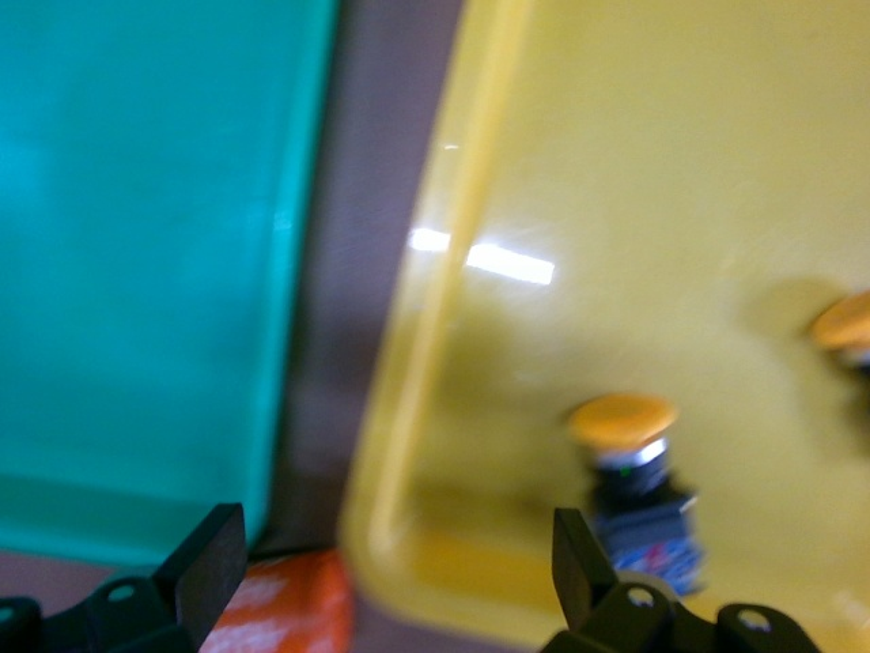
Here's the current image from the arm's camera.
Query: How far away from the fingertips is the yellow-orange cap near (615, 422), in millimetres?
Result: around 95mm
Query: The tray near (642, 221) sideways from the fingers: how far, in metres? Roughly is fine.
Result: 0.10m right
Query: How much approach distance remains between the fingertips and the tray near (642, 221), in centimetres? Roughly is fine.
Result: around 7cm
